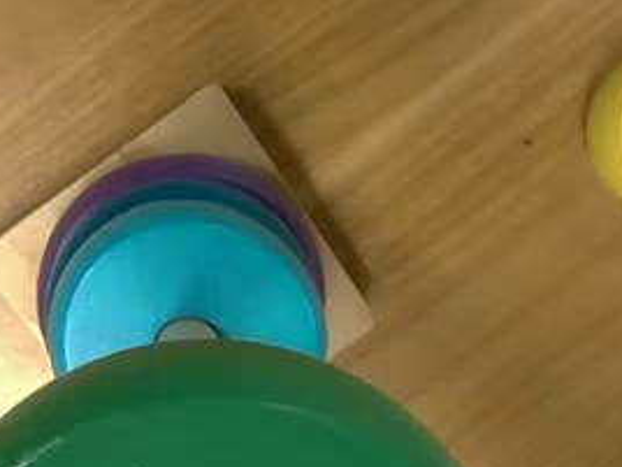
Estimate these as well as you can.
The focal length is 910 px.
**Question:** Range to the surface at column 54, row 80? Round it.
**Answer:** about 26 centimeters

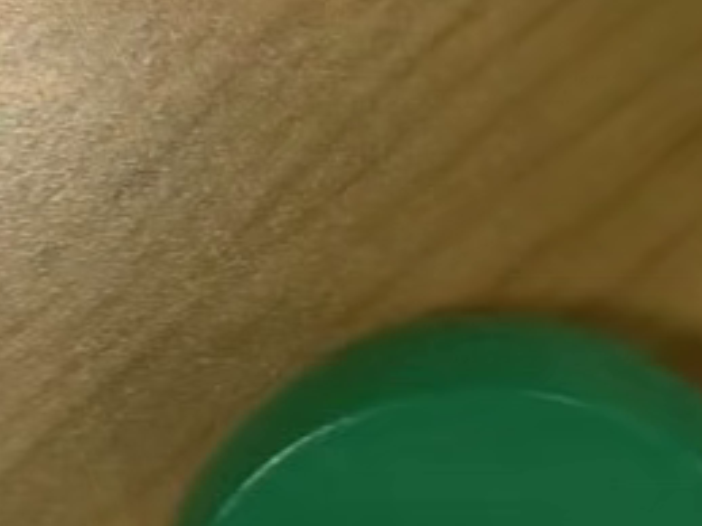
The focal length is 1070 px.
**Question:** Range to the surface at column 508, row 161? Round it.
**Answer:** about 10 centimeters

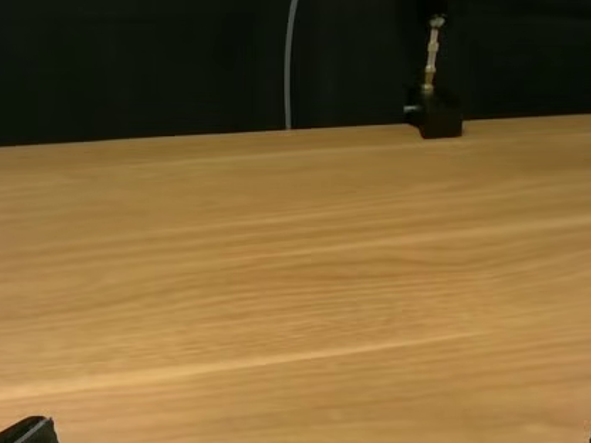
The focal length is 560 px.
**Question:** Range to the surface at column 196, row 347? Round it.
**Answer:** about 32 centimeters

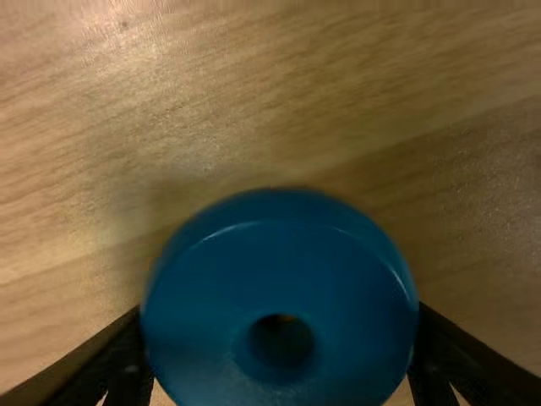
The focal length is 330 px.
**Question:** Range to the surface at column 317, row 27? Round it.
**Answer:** about 7 centimeters

